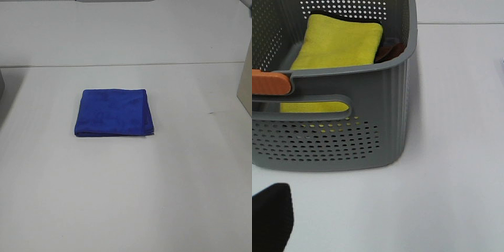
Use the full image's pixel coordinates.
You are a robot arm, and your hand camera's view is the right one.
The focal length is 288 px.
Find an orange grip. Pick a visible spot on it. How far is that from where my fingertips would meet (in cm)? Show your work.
Where the fingertips would meet: at (409, 203), depth: about 12.1 cm
Orange grip: at (255, 82), depth: about 25.3 cm
Ahead = object depth - fingertip depth = 25.3 - 12.1 = 13.2 cm
Right of the fingertips: about -13.4 cm
Down from the fingertips: about -7.1 cm
Straight-line distance = sqrt(ahead^2 + right^2 + down^2) = sqrt(13.2^2 + (-13.4)^2 + (-7.1)^2) = 20.1 cm
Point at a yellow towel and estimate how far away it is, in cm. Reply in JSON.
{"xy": [337, 47], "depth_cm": 51.5}
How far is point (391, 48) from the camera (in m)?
0.531
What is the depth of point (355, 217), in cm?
36.1
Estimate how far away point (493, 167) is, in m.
0.406
